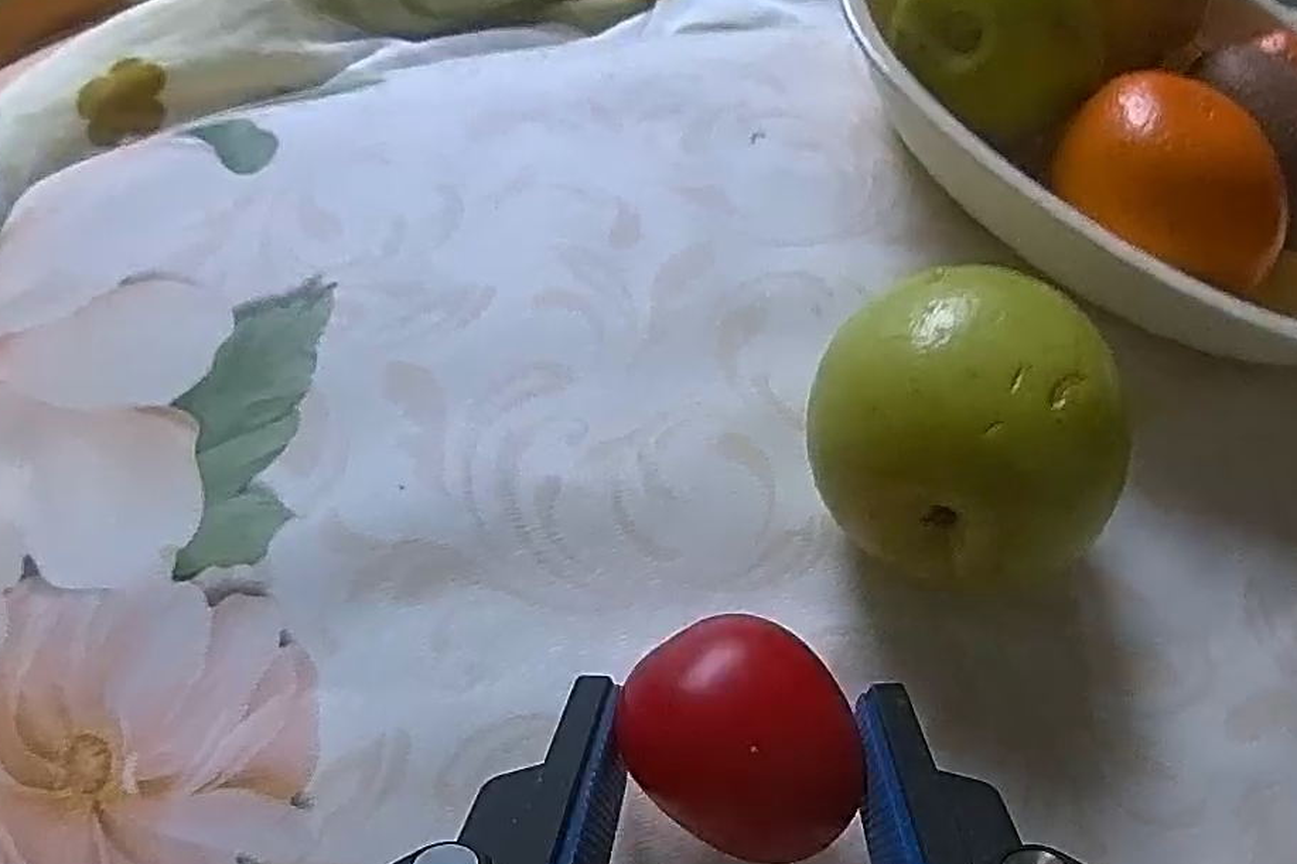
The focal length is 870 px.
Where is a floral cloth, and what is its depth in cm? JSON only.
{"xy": [495, 409], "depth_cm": 16.2}
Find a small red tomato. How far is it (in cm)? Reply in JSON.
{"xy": [744, 734], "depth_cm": 10.2}
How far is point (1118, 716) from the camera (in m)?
0.147
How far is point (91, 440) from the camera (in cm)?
14.6
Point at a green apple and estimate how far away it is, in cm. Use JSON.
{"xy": [966, 424], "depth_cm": 11.9}
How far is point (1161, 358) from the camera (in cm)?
19.1
